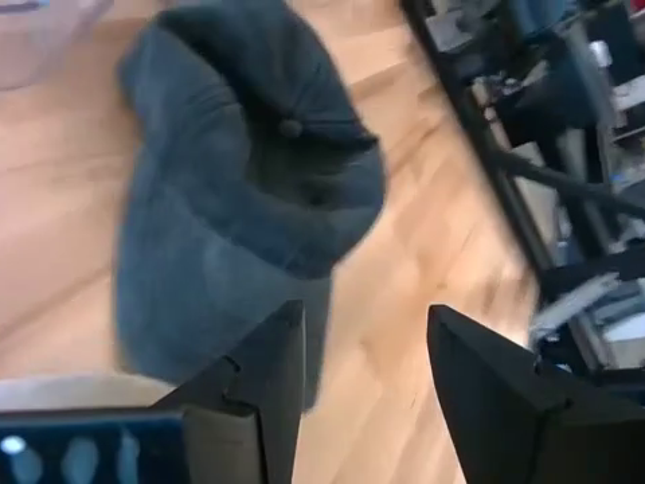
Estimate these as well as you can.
camera range to point (x=303, y=246) ... 247 millimeters
point (x=187, y=242) distance to camera ... 227 millimeters
proximity winner point (x=341, y=402) vs point (x=605, y=268) ... point (x=341, y=402)
distant one of point (x=265, y=386), point (x=414, y=331) ... point (x=414, y=331)
